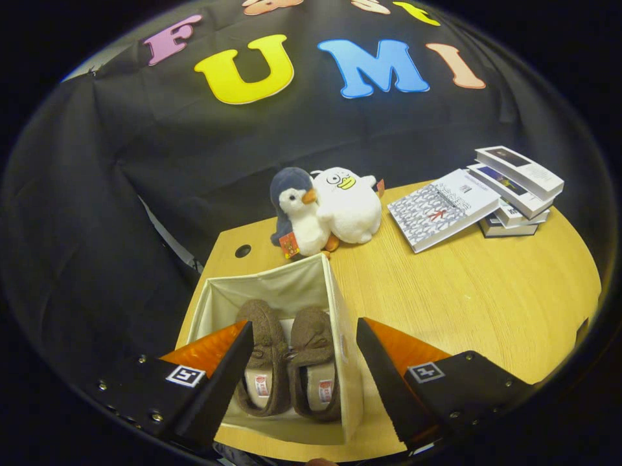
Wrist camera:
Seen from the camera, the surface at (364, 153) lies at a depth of 61.4 cm.
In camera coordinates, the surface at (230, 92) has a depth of 44.0 cm.
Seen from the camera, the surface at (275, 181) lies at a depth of 37.6 cm.
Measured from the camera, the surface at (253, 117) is 51.2 cm away.
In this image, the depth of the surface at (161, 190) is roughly 61.9 cm.
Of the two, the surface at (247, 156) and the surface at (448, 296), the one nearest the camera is the surface at (448, 296).
